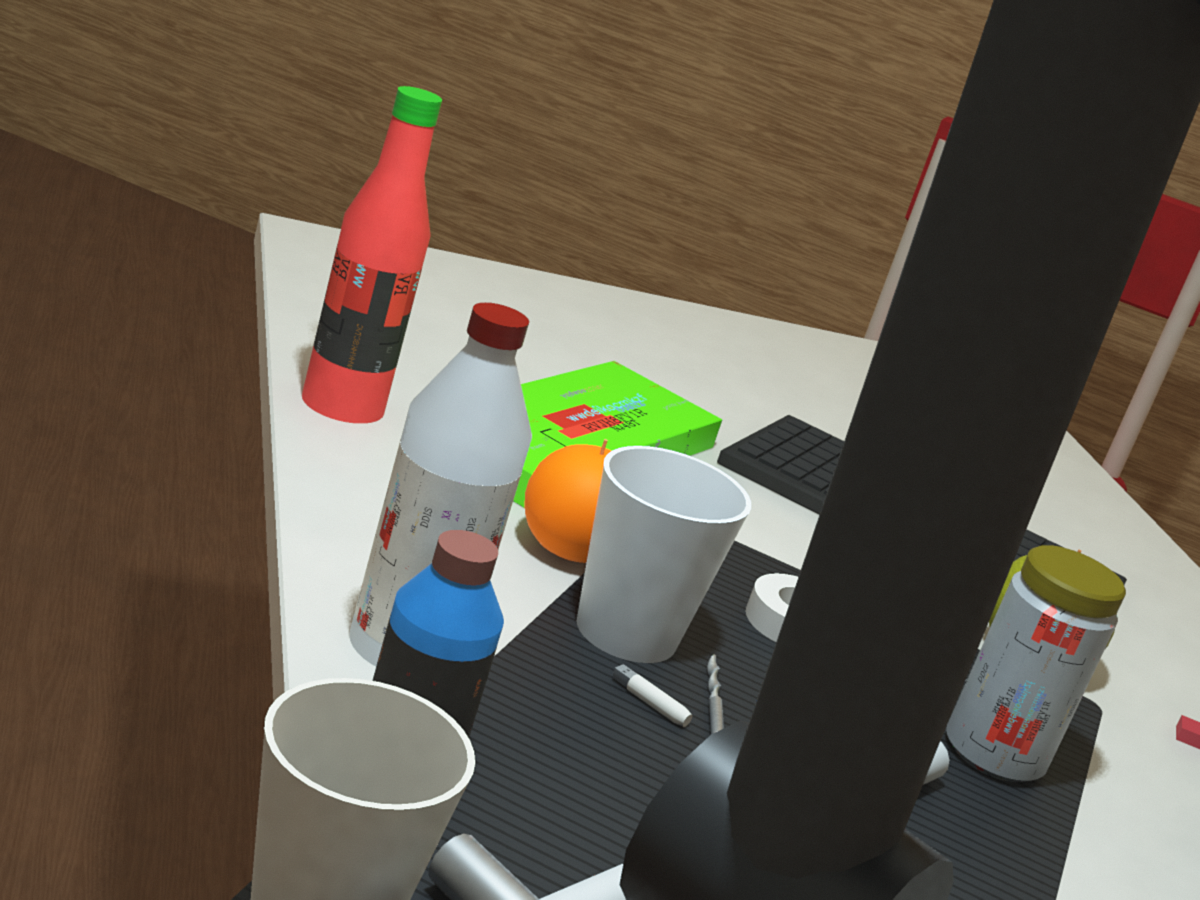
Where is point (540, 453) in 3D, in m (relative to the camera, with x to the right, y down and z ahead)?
(-0.041, 0.002, 1.173)

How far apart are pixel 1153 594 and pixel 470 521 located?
671 mm

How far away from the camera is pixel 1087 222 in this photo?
0.40 m

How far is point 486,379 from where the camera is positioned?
0.87 meters

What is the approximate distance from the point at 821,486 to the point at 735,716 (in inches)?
13.36

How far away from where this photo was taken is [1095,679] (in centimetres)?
116.6

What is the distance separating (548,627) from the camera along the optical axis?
1017mm

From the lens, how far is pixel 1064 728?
1.00 meters

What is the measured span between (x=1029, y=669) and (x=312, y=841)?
471mm

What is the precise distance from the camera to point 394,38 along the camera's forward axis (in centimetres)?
341.3

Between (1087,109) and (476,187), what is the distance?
3118mm

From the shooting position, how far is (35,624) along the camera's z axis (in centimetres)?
215.5

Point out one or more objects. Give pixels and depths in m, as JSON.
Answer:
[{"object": "bottle", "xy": [446, 628], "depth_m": 0.813}]

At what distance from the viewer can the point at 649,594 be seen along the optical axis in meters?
0.98

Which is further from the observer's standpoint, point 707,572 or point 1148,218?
point 707,572

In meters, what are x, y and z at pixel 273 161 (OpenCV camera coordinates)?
(-0.688, -0.608, 3.588)

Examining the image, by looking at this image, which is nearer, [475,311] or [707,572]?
[475,311]

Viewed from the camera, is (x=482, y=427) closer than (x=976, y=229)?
No
